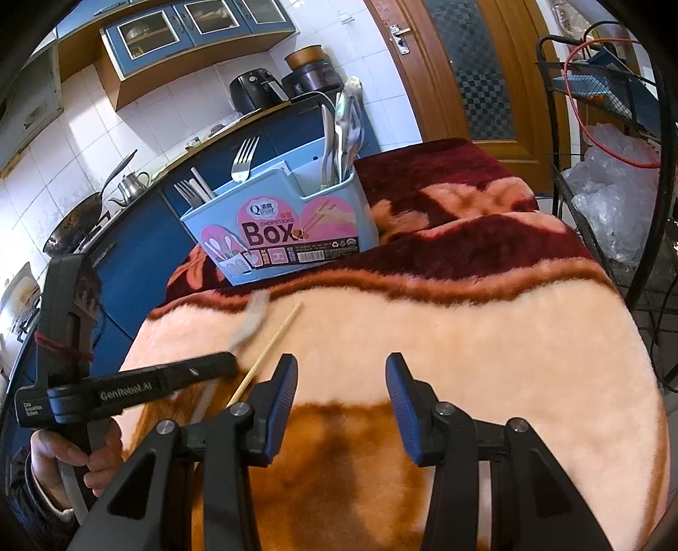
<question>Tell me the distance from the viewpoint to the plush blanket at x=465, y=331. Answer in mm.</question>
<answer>About 142 mm.</answer>
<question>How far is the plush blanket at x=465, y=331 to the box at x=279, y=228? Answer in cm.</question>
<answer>About 17.9 cm.</answer>
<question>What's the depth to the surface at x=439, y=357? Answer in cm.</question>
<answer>About 13.9 cm.</answer>
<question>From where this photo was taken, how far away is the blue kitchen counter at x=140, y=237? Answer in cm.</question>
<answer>About 59.6 cm.</answer>
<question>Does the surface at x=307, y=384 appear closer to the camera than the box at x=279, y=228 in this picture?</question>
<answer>Yes.</answer>
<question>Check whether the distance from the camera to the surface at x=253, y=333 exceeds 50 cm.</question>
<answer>No.</answer>
